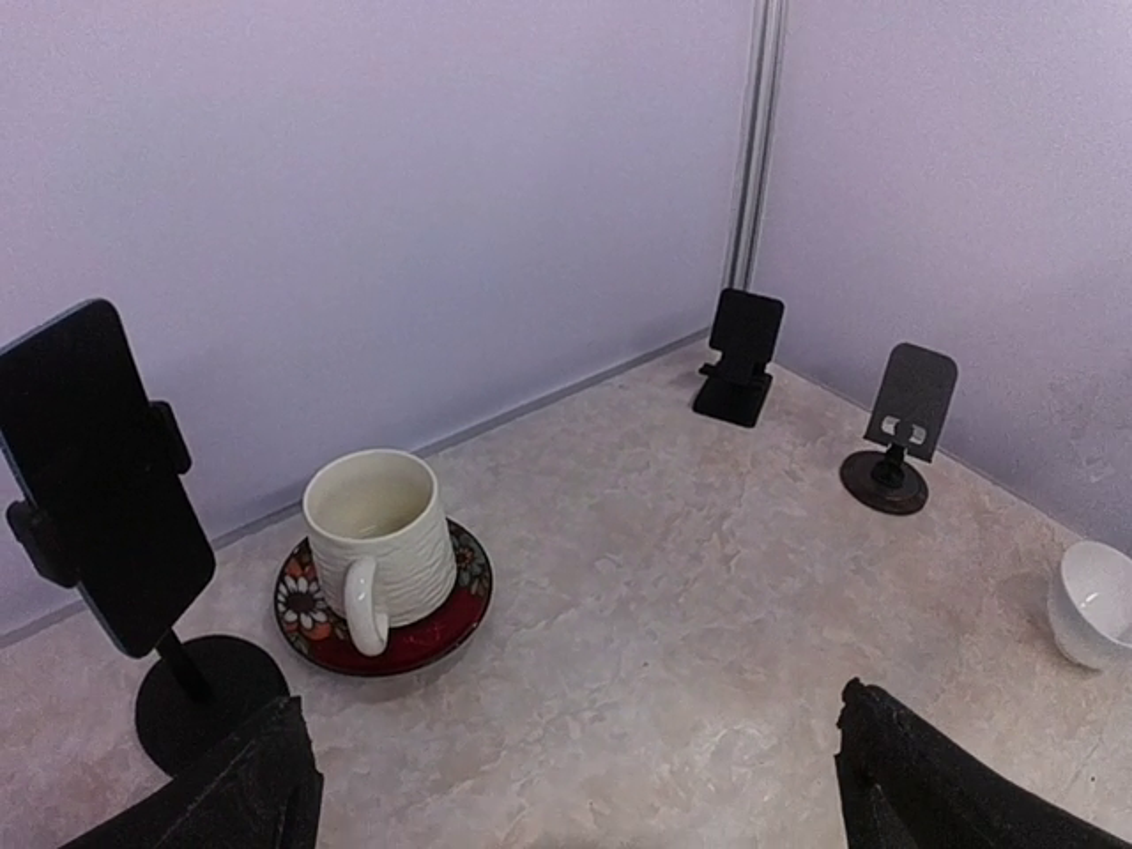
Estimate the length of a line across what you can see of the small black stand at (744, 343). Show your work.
Physical span ~ 13.5 cm
Edge pixels: (723, 420), (758, 296)
Span in the image = sqrt((758 - 723)**2 + (420 - 296)**2) = 129 px
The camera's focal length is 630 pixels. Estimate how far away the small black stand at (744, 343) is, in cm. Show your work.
Depth = focal length * physical span / span in the image = 630 * 13.5 / 129 = 65.9 cm
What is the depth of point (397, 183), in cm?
46.2
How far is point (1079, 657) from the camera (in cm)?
35.0
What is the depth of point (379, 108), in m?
0.42
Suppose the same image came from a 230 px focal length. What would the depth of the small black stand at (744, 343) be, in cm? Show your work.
Depth = focal length * physical span / span in the image = 230 * 13.5 / 129 = 24.1 cm
